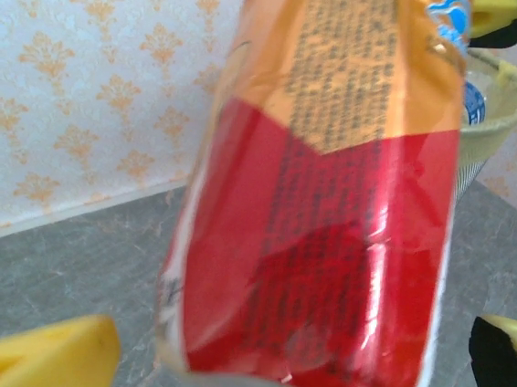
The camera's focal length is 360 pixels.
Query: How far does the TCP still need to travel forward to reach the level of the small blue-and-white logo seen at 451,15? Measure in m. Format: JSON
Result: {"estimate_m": 0.020}
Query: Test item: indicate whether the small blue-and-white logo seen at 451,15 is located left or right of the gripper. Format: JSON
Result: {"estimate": "right"}
